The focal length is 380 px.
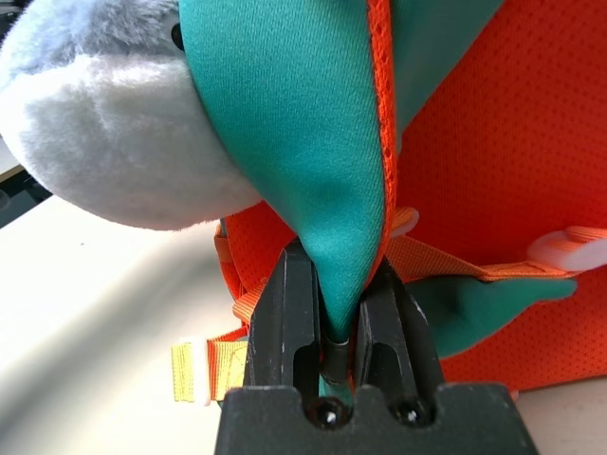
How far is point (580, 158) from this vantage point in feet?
0.43

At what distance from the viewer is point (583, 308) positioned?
15.0 cm

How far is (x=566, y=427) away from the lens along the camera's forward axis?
6.63 inches

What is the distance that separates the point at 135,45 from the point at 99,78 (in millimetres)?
12

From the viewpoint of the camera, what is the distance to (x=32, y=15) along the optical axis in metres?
0.09

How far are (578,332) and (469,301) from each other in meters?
0.06

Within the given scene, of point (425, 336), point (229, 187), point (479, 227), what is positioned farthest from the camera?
point (479, 227)

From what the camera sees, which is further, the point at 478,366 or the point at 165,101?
the point at 478,366

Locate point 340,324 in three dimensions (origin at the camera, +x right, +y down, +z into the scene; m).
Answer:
(0.010, 0.024, 0.093)

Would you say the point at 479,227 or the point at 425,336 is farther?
the point at 479,227

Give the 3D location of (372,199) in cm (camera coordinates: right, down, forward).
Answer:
(1.7, -0.6, 8.4)

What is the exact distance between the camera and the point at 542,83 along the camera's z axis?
120 millimetres

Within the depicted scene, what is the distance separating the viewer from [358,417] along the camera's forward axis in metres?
0.06

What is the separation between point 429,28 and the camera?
8.4 centimetres

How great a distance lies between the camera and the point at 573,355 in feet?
0.52

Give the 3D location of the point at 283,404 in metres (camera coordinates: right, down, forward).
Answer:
(-0.003, 0.030, 0.062)

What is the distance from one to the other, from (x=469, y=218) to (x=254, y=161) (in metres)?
0.10

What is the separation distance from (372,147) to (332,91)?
0.01m

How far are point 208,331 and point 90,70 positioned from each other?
22.5cm

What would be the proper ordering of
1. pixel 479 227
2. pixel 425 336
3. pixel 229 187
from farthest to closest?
1. pixel 479 227
2. pixel 229 187
3. pixel 425 336

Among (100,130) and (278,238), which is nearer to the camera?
(100,130)

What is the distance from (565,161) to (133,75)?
5.72 inches

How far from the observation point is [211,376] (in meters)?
0.15
